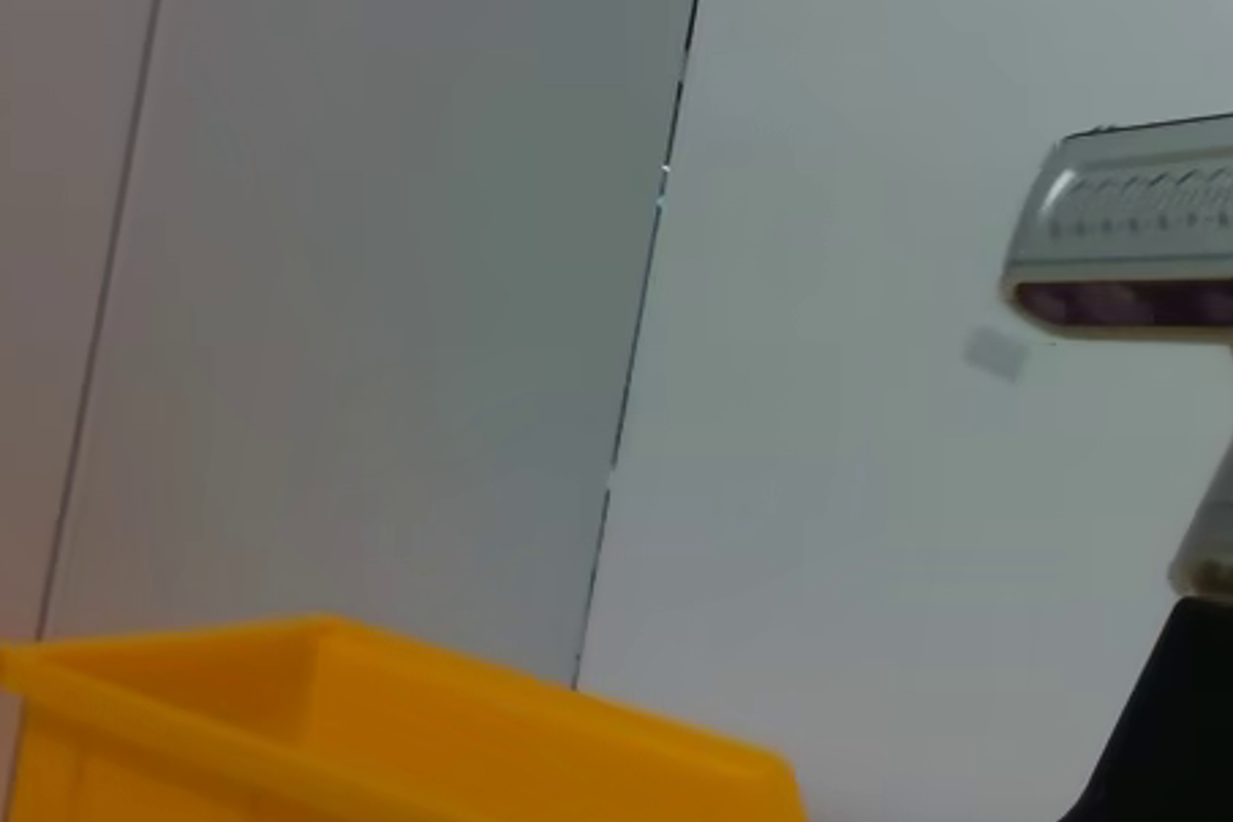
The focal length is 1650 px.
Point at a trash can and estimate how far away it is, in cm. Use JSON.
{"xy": [385, 790], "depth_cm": 40.0}
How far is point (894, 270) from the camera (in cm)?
87.0
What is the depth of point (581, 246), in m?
0.838
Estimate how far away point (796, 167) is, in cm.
89.1
